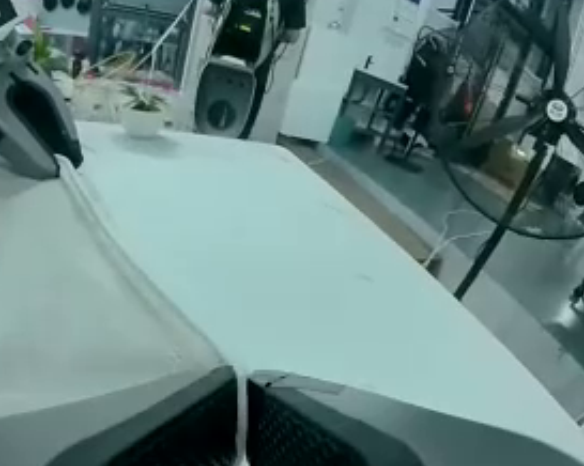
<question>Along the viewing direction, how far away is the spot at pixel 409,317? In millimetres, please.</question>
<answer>Approximately 271 millimeters.</answer>
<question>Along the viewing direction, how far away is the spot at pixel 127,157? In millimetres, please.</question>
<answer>Approximately 361 millimeters.</answer>
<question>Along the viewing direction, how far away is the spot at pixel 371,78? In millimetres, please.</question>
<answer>Approximately 3079 millimeters.</answer>
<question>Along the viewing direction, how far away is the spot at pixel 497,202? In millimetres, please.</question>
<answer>Approximately 1063 millimeters.</answer>
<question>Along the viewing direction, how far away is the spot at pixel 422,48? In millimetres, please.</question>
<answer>Approximately 3393 millimeters.</answer>
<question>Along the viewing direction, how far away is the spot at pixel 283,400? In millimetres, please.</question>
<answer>Approximately 89 millimeters.</answer>
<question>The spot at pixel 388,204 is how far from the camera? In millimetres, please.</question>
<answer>The camera is 2256 millimeters from the spot at pixel 388,204.</answer>
